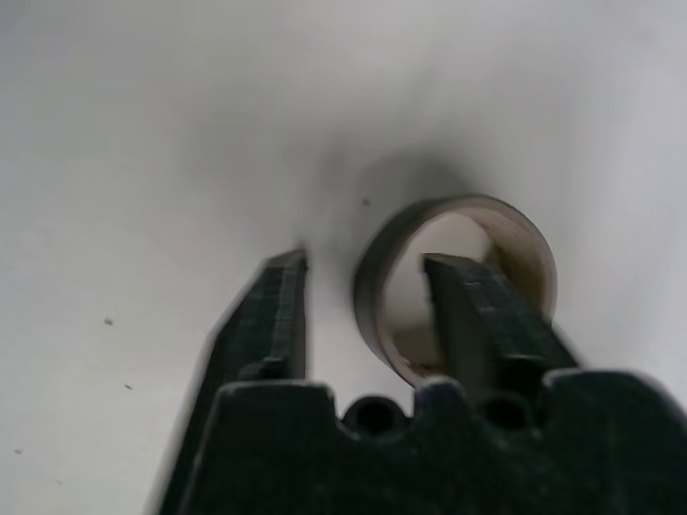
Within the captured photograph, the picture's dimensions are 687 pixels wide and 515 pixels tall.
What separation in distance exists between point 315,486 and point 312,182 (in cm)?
7.7

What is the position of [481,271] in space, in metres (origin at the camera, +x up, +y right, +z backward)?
(-0.004, 0.033, -0.101)

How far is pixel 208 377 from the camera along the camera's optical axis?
0.066 meters

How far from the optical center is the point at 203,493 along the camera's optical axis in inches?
1.92

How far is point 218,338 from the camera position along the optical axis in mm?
76

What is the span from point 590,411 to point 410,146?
0.082 meters

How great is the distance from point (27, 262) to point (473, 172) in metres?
0.117

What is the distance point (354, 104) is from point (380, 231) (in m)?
0.035

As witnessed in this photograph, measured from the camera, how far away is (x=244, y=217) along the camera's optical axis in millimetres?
105

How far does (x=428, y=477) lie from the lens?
5.0 cm

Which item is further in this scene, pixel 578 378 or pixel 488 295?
pixel 488 295

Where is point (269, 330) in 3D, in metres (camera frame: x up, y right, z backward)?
(-0.013, -0.012, -0.073)

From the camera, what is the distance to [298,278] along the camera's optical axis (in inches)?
4.00

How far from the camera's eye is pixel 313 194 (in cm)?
11.1

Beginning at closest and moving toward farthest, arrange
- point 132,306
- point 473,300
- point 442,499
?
1. point 442,499
2. point 473,300
3. point 132,306

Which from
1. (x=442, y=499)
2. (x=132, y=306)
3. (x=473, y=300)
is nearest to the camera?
(x=442, y=499)

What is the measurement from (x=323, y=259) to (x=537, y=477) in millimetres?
73

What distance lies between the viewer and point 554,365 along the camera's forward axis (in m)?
0.067

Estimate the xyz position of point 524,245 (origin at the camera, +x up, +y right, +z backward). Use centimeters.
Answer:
(0.3, 5.6, -13.0)

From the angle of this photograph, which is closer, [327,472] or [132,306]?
[327,472]

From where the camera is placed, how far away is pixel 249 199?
0.348 feet

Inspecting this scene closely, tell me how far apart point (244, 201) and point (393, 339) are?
0.203ft

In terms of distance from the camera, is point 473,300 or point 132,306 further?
point 132,306
